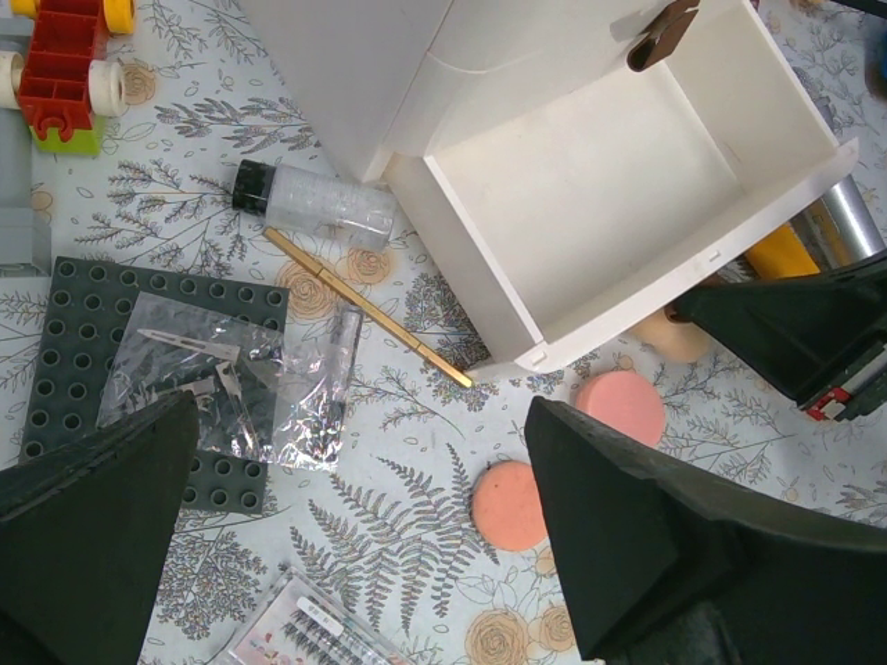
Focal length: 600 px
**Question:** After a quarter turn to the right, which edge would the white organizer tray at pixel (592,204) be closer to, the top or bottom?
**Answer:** bottom

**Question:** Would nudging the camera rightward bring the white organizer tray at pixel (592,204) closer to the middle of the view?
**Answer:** yes

